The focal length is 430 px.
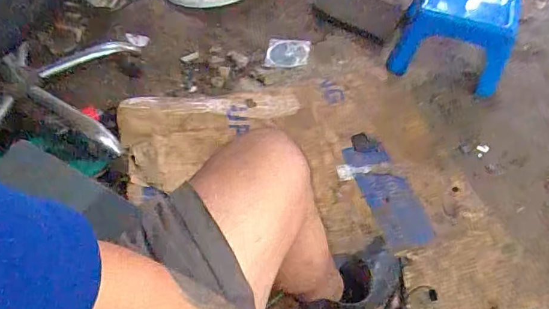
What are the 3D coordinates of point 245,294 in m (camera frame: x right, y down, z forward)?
(-0.031, 0.143, 0.441)

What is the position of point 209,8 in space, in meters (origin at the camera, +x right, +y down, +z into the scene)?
(-0.199, -0.441, 1.282)

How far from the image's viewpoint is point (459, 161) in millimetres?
1098

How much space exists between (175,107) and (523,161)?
0.898 m

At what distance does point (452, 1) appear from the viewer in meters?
1.132

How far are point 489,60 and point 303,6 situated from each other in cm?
64.8

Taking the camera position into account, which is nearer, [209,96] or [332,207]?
[332,207]

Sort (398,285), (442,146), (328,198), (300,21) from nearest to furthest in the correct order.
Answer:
(398,285) → (328,198) → (442,146) → (300,21)

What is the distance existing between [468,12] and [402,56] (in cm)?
19.6

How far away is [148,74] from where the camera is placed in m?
1.156

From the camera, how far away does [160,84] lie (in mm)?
1176

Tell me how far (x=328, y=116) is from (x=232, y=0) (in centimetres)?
51.9

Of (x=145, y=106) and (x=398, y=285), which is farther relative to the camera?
(x=145, y=106)

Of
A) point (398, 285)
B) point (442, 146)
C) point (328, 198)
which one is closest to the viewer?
point (398, 285)

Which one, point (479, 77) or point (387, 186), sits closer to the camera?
point (387, 186)

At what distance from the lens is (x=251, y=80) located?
118.7 cm

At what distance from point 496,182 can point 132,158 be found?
0.878 m

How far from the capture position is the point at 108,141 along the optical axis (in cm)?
96.4

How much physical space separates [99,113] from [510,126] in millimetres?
1072

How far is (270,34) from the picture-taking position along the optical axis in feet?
4.200

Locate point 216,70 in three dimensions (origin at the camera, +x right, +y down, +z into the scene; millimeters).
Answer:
(-168, -239, 1207)

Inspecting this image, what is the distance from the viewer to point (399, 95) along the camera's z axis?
1.201 metres

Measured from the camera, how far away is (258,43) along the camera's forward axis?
128.0 centimetres
